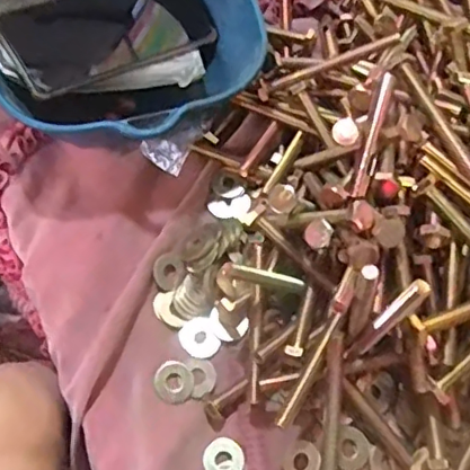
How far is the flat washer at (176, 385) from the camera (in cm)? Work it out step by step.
Edges: (173, 360), (173, 404)
Physical span ~ 2.8 cm
Apparent span = 404 - 360 = 44 px
Focal length ~ 630 px
Distance from the camera = focal length * physical span / apparent span = 630 * 2.8 / 44 = 40.1 cm
